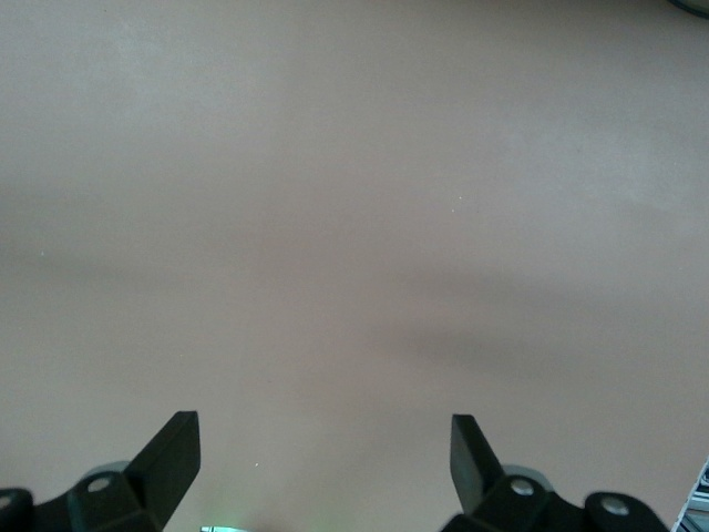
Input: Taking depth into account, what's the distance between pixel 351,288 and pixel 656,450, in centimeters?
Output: Around 54.8 cm.
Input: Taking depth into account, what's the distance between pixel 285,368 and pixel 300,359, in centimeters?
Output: Around 2.6 cm.
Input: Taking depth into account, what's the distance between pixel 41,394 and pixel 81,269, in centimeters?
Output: Around 20.1 cm.
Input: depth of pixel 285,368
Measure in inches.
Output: Around 24.0 in.
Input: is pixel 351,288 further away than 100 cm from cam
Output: No.
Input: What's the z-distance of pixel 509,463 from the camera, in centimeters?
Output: Around 65.8 cm.
